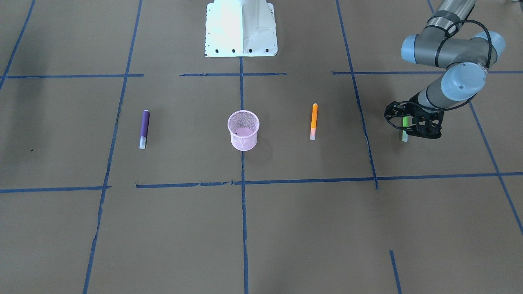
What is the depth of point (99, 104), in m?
0.923
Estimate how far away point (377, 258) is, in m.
0.760
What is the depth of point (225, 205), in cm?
80.7
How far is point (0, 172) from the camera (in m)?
0.815
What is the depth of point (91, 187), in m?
0.812
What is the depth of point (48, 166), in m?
0.832
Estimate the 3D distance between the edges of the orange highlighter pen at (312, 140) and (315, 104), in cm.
13.2
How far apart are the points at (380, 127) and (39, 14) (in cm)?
131.7
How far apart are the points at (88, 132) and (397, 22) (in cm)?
120.8
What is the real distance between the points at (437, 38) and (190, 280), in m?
0.891
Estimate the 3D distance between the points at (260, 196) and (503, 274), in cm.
68.7
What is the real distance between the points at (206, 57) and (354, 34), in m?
0.578
